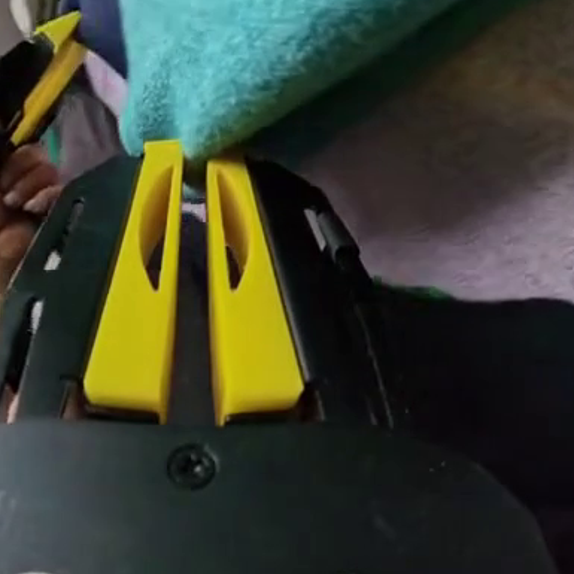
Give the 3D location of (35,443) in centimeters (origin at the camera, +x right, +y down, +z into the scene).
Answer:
(-3.2, 2.4, 5.0)

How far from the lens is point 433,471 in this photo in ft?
0.195

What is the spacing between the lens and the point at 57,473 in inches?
1.92

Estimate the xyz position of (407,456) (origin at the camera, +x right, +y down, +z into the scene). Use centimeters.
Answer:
(1.8, 2.5, 6.0)

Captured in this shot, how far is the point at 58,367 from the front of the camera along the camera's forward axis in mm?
63

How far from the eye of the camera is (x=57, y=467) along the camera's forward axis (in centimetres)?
4.9

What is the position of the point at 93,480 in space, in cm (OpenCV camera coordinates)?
(-2.3, 2.7, 5.0)

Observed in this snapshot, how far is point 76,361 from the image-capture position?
65mm

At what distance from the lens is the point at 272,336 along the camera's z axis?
0.252ft

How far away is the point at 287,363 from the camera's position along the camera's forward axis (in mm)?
74

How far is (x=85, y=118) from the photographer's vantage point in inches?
26.30

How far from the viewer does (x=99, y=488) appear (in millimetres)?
49
